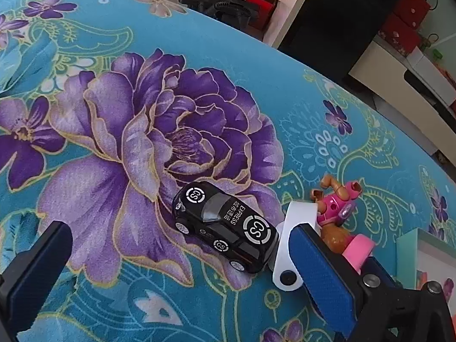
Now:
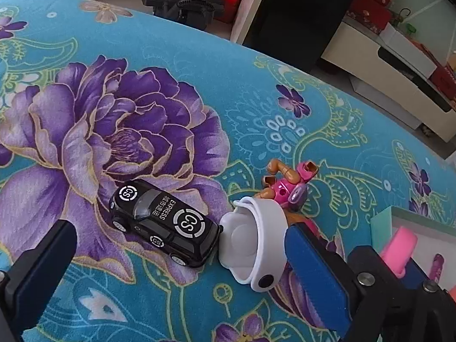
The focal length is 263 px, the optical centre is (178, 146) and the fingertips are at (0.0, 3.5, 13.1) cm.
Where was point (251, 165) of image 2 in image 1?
[302, 177]
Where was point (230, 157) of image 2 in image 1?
[283, 167]
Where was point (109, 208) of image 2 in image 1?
[172, 209]
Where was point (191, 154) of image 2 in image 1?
[249, 161]
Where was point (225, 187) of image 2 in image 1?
[279, 196]
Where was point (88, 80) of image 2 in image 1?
[146, 73]
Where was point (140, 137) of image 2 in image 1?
[201, 138]
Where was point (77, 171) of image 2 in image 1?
[138, 166]
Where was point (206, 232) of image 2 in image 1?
[271, 240]
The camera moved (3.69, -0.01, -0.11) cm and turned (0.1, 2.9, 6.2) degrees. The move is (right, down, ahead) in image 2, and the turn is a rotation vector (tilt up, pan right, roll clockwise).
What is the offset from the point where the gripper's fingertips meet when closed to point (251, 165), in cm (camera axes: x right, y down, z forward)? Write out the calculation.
In image 1: (302, 177)
Lens distortion: too large to triangulate
Depth ≈ 21.4 cm
Right of the camera ≈ 6.1 cm
Down from the camera ≈ 1.6 cm
Offset = (right, down, depth) - fingertips = (6.1, 1.6, 21.4) - (0.0, 3.5, 13.1) = (6.1, -1.9, 8.3) cm
Between the fingers? no
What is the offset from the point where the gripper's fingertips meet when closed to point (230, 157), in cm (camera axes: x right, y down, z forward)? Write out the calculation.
In image 1: (283, 167)
Lens distortion: too large to triangulate
Depth ≈ 21.4 cm
Right of the camera = (x - centre x) * depth / focal length = (230 - 178) * 21.4 / 263 = 4.2 cm
Down from the camera = (y - centre y) * depth / focal length = (157 - 146) * 21.4 / 263 = 0.9 cm
Offset = (right, down, depth) - fingertips = (4.2, 0.9, 21.4) - (0.0, 3.5, 13.1) = (4.2, -2.6, 8.3) cm
Between the fingers? no
